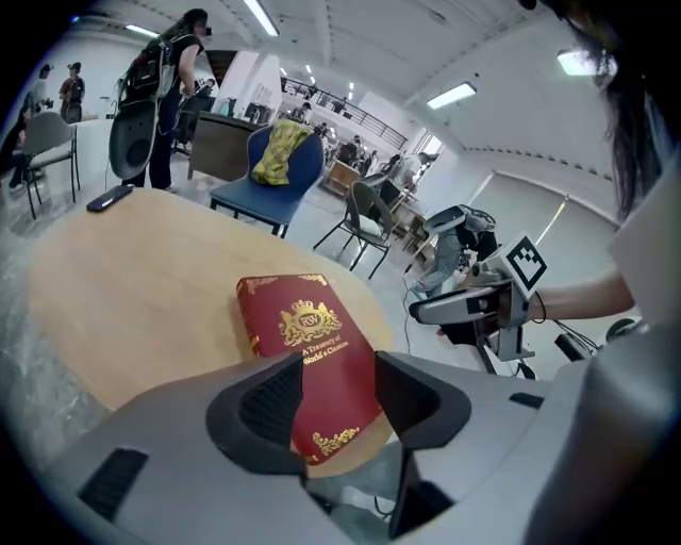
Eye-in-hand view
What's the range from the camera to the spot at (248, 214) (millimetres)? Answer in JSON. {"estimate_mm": 584}
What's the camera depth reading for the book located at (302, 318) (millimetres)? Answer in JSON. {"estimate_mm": 247}
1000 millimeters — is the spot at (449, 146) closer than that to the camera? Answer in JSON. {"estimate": false}
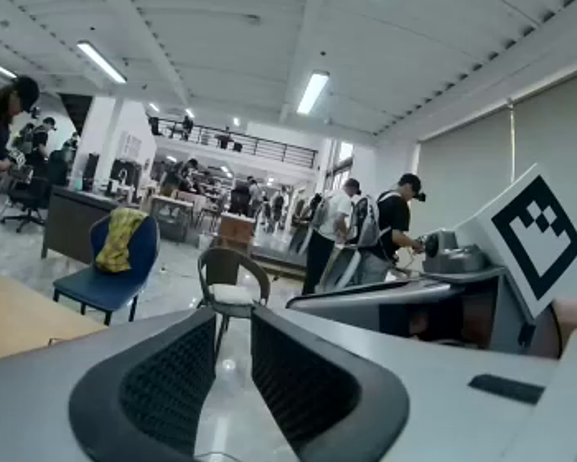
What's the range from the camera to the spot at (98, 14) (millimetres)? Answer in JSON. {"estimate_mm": 1732}
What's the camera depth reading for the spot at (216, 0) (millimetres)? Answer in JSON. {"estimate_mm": 1739}
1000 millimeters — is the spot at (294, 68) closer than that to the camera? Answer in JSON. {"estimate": false}
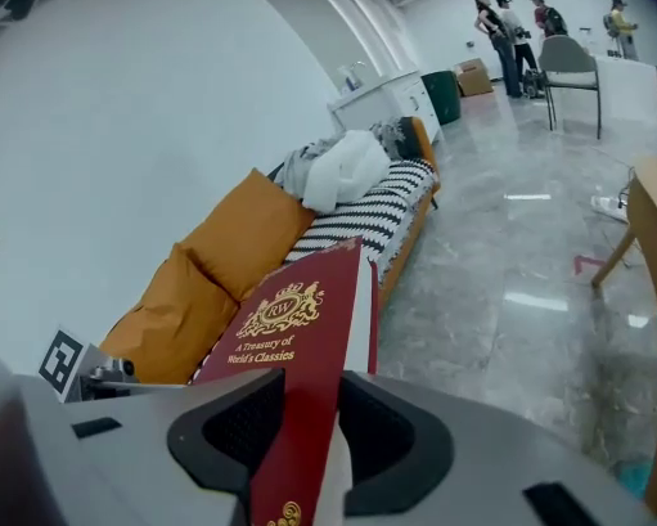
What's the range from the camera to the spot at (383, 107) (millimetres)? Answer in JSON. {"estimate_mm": 1068}
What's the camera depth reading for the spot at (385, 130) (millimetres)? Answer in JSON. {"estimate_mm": 811}
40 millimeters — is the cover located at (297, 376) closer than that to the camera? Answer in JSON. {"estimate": false}
